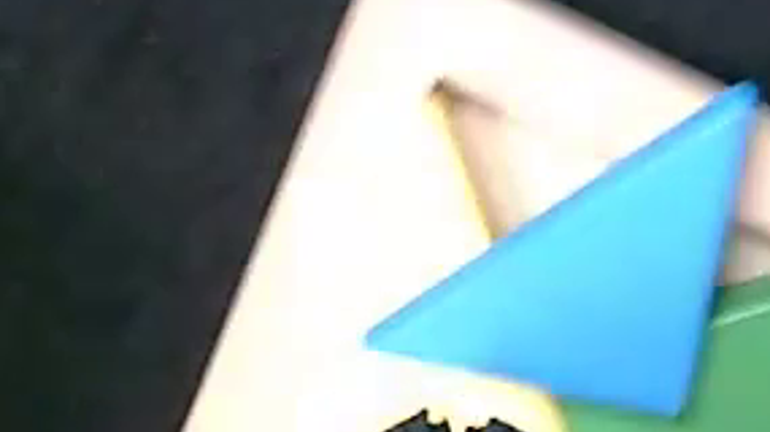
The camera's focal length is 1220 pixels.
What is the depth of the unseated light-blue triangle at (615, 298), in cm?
14.1
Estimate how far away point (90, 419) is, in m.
0.159
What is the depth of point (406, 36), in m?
0.137
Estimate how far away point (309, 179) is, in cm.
14.4
